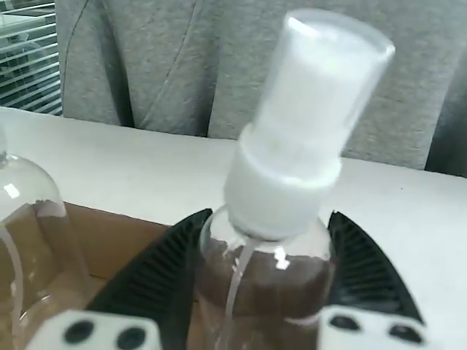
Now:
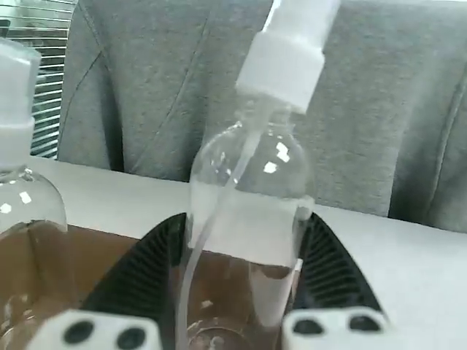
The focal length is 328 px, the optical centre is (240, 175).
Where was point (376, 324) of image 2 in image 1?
on the gripper
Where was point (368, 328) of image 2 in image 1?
on the gripper
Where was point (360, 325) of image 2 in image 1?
on the gripper
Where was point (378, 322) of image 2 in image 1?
on the gripper
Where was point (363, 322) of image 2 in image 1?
on the gripper
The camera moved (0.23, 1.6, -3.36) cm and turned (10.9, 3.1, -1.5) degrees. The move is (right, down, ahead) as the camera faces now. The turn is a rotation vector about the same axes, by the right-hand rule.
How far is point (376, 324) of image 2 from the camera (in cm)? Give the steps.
Match in image 1: it moves with the camera, so can't triangulate
Depth by eye ~ 7.6 cm
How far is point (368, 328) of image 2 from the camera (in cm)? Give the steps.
Match in image 1: it moves with the camera, so can't triangulate
Depth by eye ~ 7.5 cm
